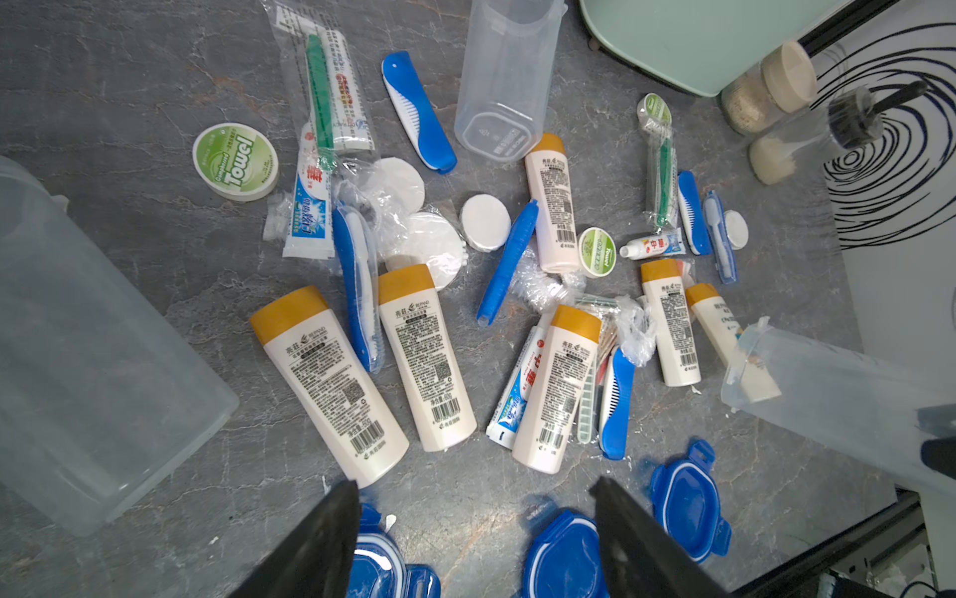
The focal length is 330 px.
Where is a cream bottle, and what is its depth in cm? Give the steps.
Pixel: (297, 327)
Edges: (278, 299), (388, 470)
Size in the image = sqrt((388 - 278)^2 + (470 - 299)^2) = 203 px
Physical size ≈ 11.8 cm
Distance from the camera = focal length * physical size / size in the image = 330 * 11.8 / 203 = 19.2 cm
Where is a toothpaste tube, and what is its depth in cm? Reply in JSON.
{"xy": [506, 420], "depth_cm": 26.2}
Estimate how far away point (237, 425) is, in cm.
20.0
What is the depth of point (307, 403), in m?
0.20
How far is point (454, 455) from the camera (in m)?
0.25
